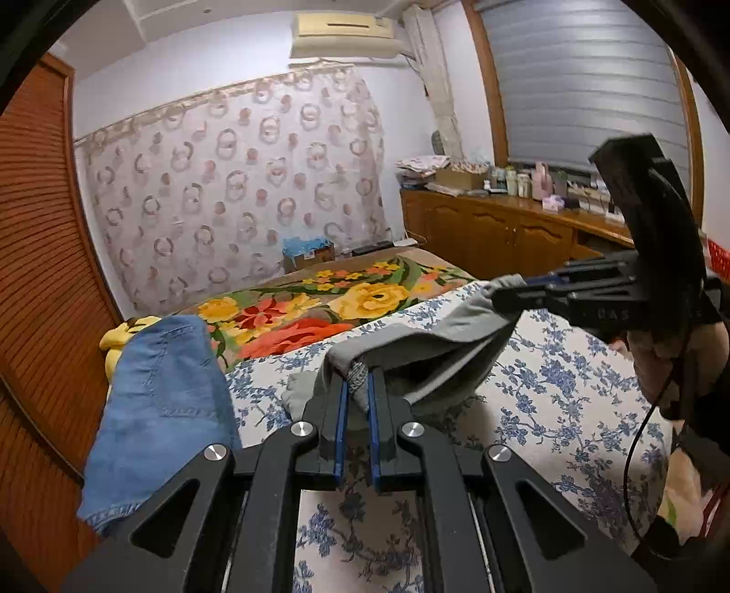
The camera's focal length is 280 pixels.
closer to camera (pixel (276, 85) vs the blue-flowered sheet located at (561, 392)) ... blue-flowered sheet located at (561, 392)
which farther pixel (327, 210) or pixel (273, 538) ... pixel (327, 210)
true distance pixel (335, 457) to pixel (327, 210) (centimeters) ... 209.7
